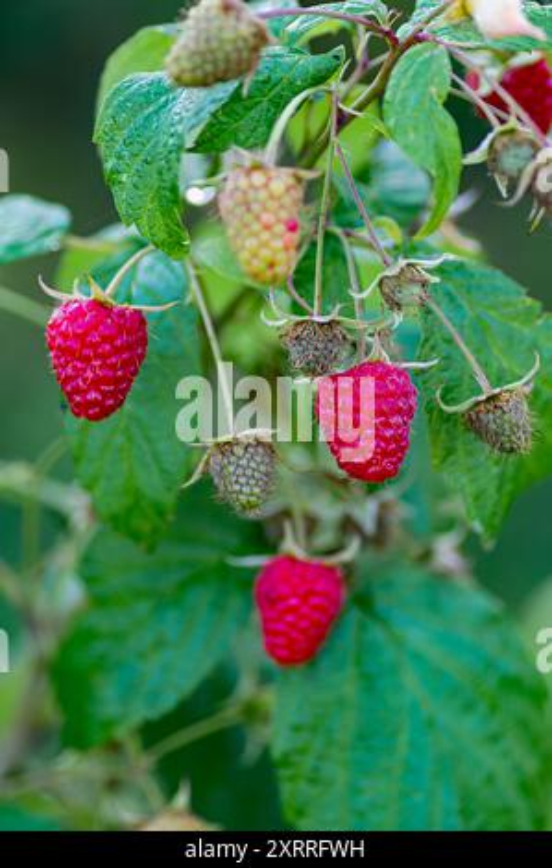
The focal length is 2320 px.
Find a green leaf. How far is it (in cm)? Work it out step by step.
Pixel: (148, 416)
Endpoints: (122, 530), (167, 261)
Size in the image = sqrt((167 - 122)^2 + (530 - 261)^2) = 273 px
Real size ≈ 5.3 cm
Distance from the camera = focal length * real size / size in the image = 2320 * 5.3 / 273 = 45.0 cm
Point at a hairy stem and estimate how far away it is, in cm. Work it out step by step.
Pixel: (325, 209)
Endpoints: (314, 314), (335, 91)
Size in the image = sqrt((335 - 314)^2 + (314 - 91)^2) = 224 px
Real size ≈ 3.9 cm
Distance from the camera = focal length * real size / size in the image = 2320 * 3.9 / 224 = 40.4 cm
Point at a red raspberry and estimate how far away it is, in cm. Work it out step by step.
Pixel: (96, 353)
Endpoints: (96, 301), (96, 420)
Size in the image = 420 - 301 = 119 px
Real size ≈ 2.1 cm
Distance from the camera = focal length * real size / size in the image = 2320 * 2.1 / 119 = 40.9 cm
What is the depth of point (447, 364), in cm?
42.4
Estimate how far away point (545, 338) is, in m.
0.445
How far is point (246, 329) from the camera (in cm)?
49.3
